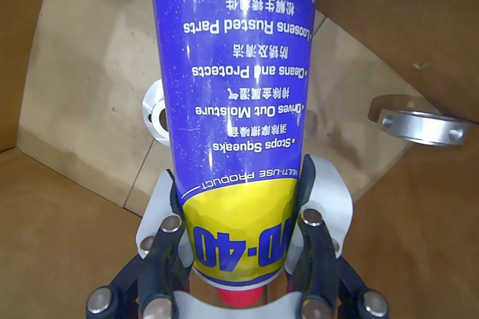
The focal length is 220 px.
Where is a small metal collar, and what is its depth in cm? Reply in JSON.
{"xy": [157, 113], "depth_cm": 15.4}
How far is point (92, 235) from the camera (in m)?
0.178
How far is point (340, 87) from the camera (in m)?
0.154
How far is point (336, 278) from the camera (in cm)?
6.6
